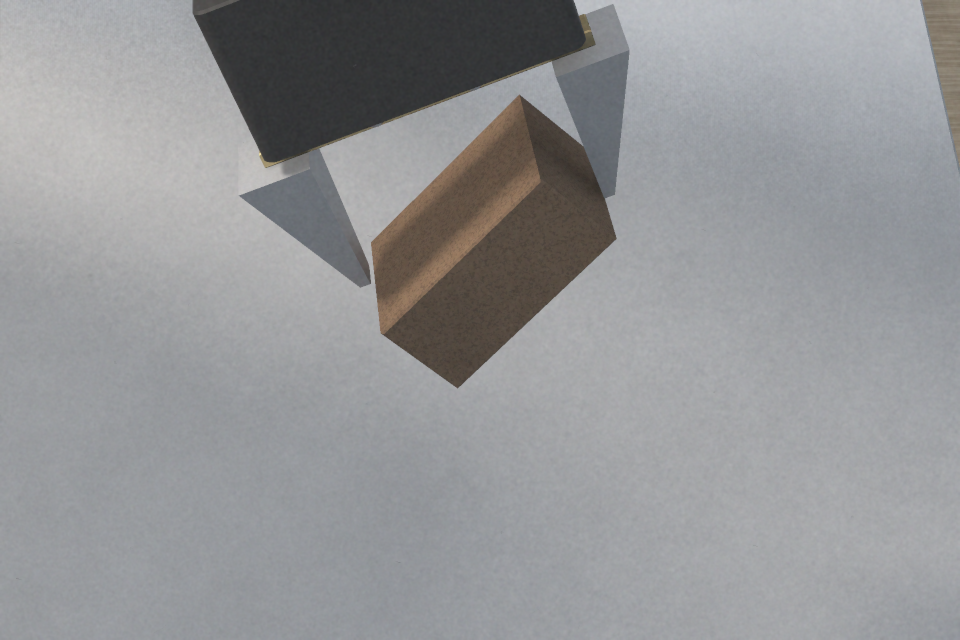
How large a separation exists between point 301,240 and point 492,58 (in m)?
0.092

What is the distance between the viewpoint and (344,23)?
0.678 metres

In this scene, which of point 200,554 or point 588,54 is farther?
point 200,554

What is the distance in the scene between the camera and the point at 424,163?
3.178ft

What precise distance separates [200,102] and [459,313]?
286 mm

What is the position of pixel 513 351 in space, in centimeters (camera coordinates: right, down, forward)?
(1.4, 1.4, 93.2)

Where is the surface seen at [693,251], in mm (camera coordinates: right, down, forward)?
(95, -31, 968)

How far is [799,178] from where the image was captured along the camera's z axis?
993mm

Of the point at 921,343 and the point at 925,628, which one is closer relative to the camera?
the point at 925,628

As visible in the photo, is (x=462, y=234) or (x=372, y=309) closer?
(x=462, y=234)

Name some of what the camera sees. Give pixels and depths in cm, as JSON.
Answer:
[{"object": "box", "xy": [489, 243], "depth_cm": 71.0}]

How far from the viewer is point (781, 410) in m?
0.938

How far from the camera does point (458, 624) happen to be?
873 millimetres

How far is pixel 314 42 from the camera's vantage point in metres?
0.680

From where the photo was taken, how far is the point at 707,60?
1016 millimetres

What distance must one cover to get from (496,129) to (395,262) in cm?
5.8

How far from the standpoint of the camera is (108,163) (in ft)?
3.104

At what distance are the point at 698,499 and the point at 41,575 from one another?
27.3 cm
